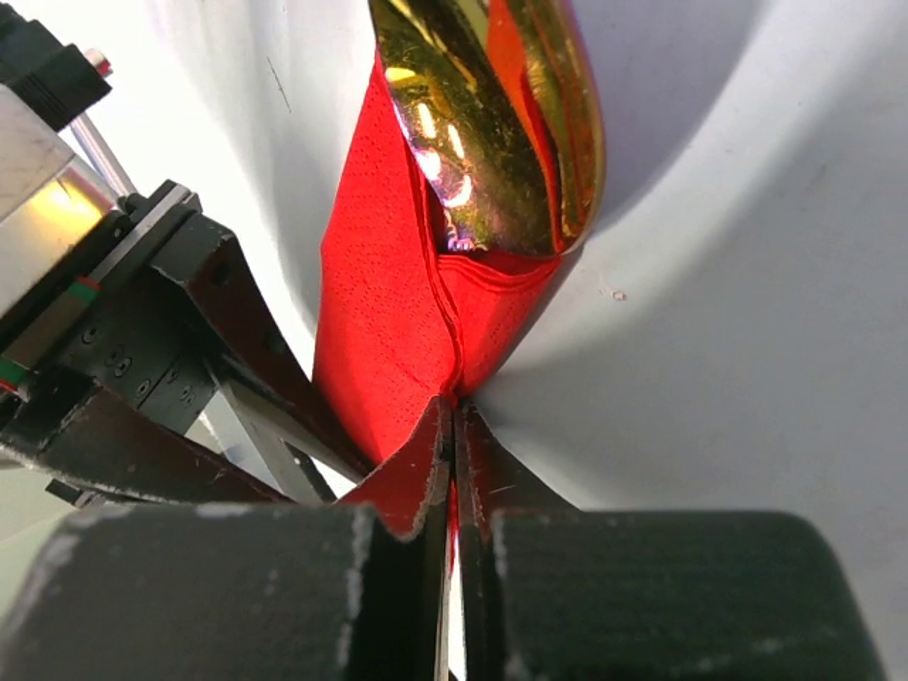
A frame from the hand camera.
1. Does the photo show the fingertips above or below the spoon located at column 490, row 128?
Below.
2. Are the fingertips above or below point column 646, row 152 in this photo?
Below.
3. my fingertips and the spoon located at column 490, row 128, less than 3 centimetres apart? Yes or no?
No.
